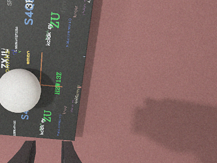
Input: From where this photo was taken, how far away is the box at (2, 41)?
Output: 22.5 centimeters
Input: From where this photo was taken, how far away is the ball at (18, 90)?
Output: 20.4 centimeters
Input: From where this photo was taken, how far away is the point at (194, 4)?
Output: 26.6 centimeters
